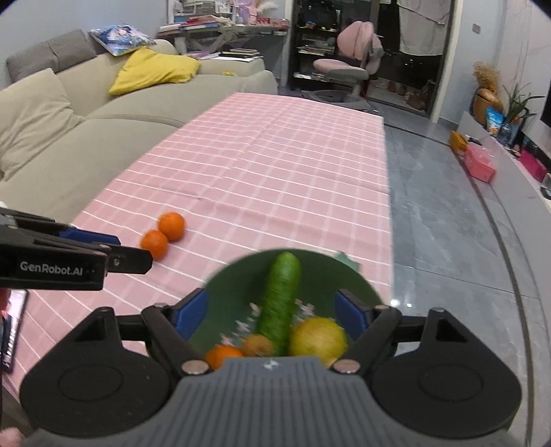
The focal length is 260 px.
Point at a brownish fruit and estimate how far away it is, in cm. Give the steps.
Location: (258, 344)
Endpoints: (241, 345), (273, 345)
Size in the image = 273 − 241 = 32 px
Actual size ≈ 2.8 cm
Distance from the camera = focal length × actual size ÷ size in the image = 260 × 2.8 ÷ 32 = 22.8 cm
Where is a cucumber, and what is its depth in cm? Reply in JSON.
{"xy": [281, 295], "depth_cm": 24.8}
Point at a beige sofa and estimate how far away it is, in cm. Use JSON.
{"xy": [69, 137], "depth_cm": 66.7}
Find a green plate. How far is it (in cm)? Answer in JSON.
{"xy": [234, 275], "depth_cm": 26.3}
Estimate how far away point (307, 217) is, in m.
0.43
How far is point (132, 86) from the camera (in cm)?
98.9
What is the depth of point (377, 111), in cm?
215.8
